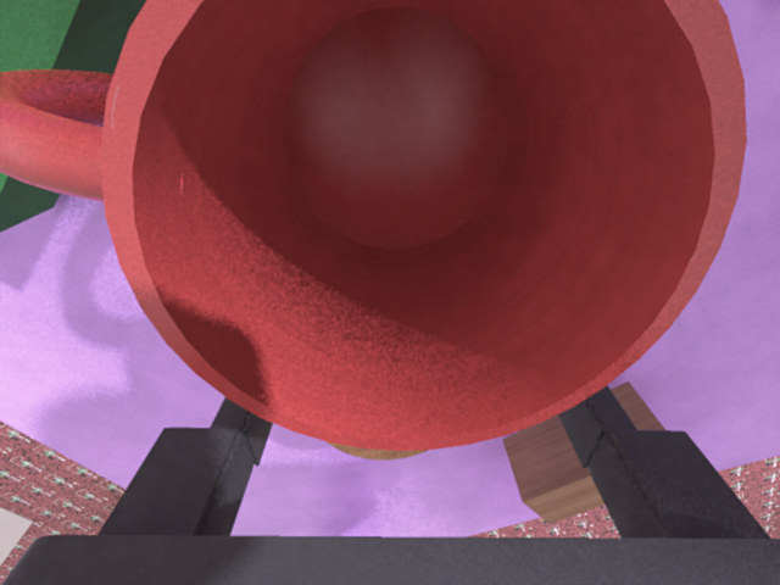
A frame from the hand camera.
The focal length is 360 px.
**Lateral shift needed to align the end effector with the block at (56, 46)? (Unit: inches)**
3.1 in to the left, approximately.

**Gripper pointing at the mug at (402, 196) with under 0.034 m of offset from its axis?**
no

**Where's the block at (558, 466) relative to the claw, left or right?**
I'd say right.

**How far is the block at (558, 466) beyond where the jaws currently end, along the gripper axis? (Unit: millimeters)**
Still 13 mm.

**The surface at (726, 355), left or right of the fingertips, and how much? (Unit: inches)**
5.7 in to the right.

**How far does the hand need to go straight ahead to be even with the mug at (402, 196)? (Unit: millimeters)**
It's 29 mm.

